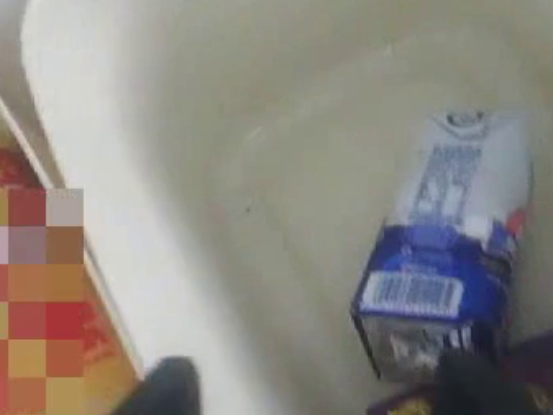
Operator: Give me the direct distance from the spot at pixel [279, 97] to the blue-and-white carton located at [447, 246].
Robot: It comes to 5.8 inches.
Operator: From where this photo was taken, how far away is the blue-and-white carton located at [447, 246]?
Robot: Close to 10.5 inches.
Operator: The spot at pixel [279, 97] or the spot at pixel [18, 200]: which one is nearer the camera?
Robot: It's the spot at pixel [18, 200].
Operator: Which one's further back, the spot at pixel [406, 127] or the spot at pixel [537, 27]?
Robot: the spot at pixel [406, 127]
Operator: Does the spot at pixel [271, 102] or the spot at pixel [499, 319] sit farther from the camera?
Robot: Probably the spot at pixel [271, 102].
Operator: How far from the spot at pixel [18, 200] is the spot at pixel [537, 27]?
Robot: 8.2 inches
